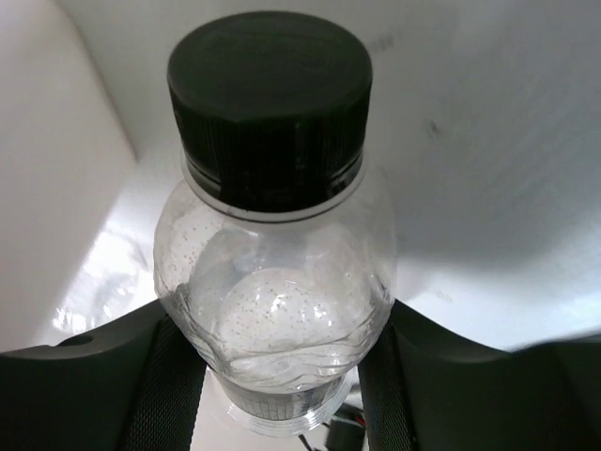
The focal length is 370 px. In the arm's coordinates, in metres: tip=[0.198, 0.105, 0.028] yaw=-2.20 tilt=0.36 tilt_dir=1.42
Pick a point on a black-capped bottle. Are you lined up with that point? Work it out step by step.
Black-capped bottle: at (272, 281)
Where the gripper would land: (300, 234)
Offset right in the picture ≈ 0.010 m (measured parallel to the ground, though from here the point appears left of the landing spot)
Offset up in the picture ≈ 0.065 m (measured parallel to the ground, though from here the point appears below the landing spot)
Picture right, in the arm's axes = (cos(yaw), sin(yaw)) = (cos(-2.20), sin(-2.20)) = (-0.589, -0.808)
Picture up, in the arm's axes = (-sin(yaw), cos(yaw)) = (0.808, -0.589)
Move = offset right × picture right + offset up × picture up = 0.010 × (-0.589, -0.808) + 0.065 × (0.808, -0.589) = (0.047, -0.046) m
New position = tip + move = (0.198, 0.105) + (0.047, -0.046) = (0.245, 0.059) m
Length of the move = √(0.047² + (-0.046)²) = 0.066 m
Lined up (within 0.02 m)? 0.066 ≥ 0.02, so no
